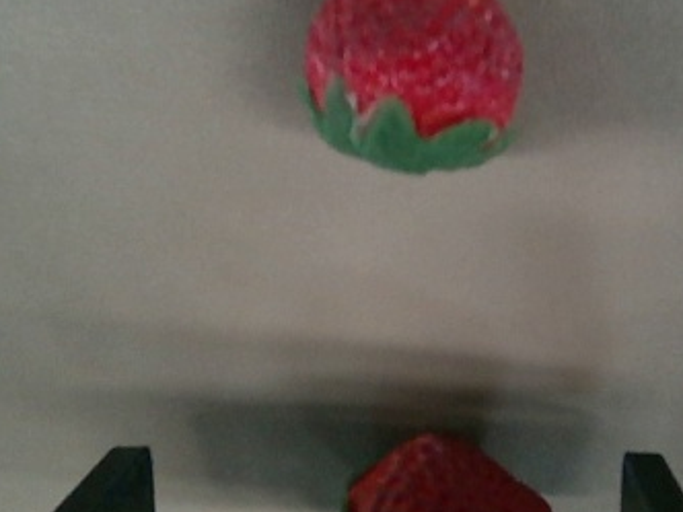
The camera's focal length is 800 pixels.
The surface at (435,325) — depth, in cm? 14.8
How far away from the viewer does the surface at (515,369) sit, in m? 0.150
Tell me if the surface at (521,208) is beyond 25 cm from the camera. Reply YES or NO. NO.
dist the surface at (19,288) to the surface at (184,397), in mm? 37
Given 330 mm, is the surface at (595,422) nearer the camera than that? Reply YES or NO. YES.
